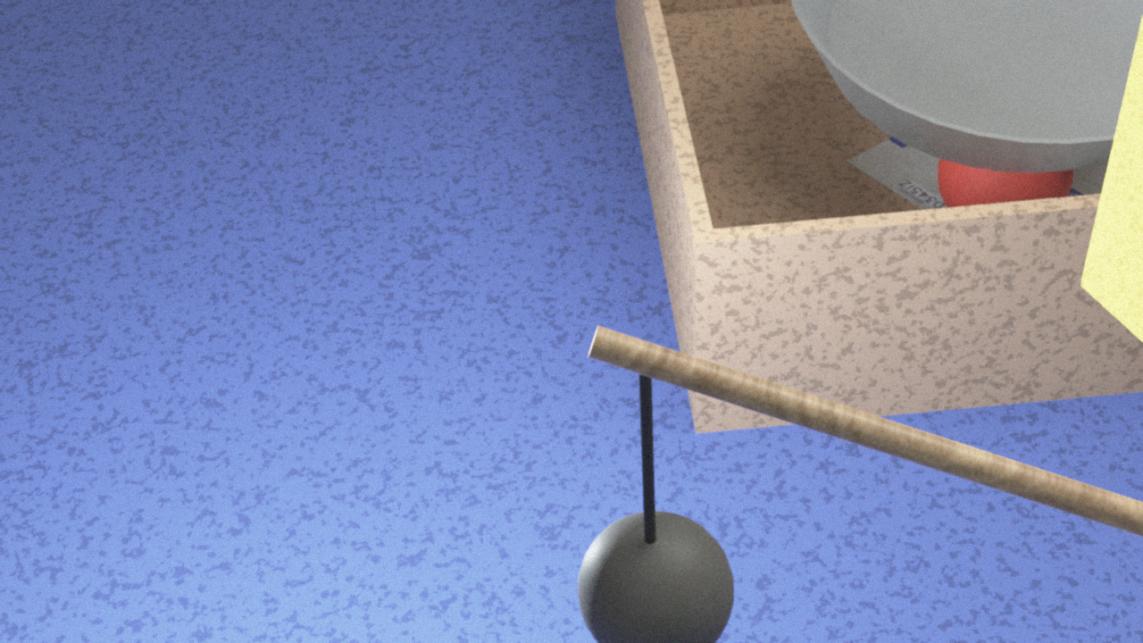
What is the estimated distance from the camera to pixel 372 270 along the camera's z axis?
0.832m

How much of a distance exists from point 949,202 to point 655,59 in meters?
0.180

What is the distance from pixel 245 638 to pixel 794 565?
9.64 inches

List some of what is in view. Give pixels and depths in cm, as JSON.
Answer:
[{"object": "ball", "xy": [655, 583], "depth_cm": 25.3}]

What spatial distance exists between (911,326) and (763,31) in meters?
0.362

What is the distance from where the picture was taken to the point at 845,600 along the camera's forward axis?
0.646 m

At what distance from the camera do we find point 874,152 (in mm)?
883

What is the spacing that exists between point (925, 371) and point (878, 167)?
0.200 m

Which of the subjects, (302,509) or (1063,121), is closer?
(302,509)

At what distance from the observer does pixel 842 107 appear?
92.0cm

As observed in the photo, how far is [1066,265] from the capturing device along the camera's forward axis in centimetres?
67.0

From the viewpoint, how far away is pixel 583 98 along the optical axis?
94.9 cm

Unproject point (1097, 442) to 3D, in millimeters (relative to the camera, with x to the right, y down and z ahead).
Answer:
(251, 58, 706)

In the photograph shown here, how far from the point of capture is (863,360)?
2.298 feet

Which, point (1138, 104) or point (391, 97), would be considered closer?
point (1138, 104)

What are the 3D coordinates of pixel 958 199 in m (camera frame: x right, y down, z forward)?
(0.206, -0.065, 0.790)

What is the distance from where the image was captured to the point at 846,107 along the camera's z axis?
0.920m

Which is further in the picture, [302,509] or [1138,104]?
[302,509]
